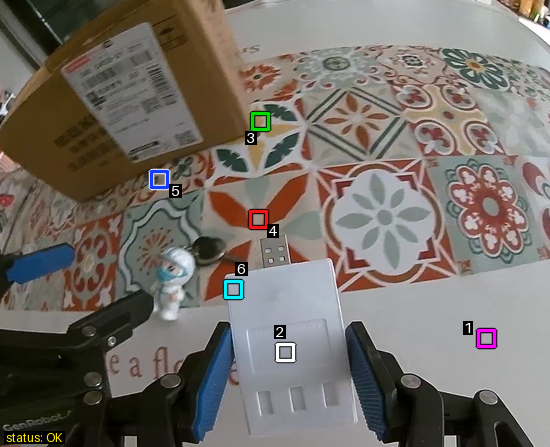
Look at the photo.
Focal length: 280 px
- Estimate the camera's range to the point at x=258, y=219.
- 20.5cm.
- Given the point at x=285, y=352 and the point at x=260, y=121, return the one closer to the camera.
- The point at x=285, y=352.
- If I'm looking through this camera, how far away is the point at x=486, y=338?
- 12.9cm.
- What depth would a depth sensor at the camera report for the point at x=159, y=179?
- 25.2cm.
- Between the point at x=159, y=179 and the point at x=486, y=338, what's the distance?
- 30.4cm.
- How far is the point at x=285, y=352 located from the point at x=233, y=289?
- 3.5cm.
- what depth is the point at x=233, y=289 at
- 11.5cm.
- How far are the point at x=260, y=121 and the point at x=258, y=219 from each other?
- 10.6cm.
